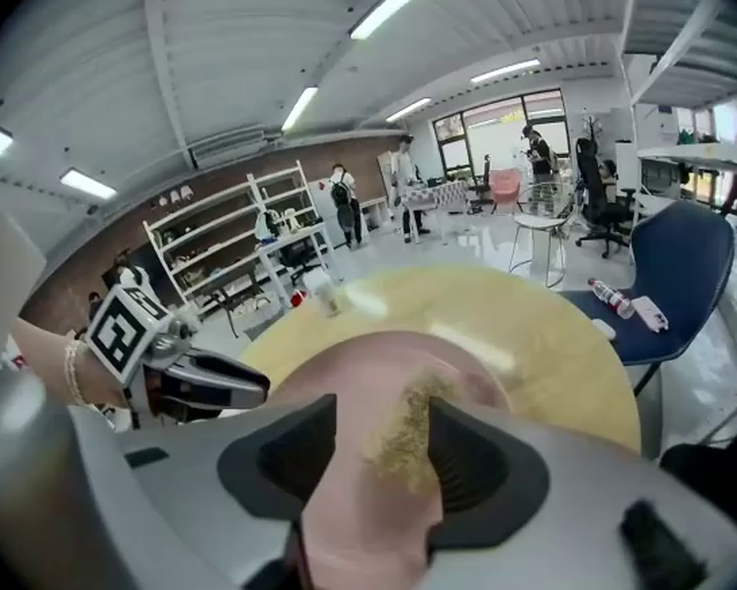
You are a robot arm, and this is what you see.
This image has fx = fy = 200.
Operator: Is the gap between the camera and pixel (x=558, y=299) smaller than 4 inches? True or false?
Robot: false
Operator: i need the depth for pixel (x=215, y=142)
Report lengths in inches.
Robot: ~104.5 inches
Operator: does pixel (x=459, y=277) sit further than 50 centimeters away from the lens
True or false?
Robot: false
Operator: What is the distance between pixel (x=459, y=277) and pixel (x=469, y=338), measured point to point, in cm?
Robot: ~16.7 centimeters
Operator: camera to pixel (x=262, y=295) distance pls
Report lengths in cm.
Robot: ~175.1 centimeters
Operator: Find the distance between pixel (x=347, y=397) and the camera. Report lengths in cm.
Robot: ~21.9 centimeters
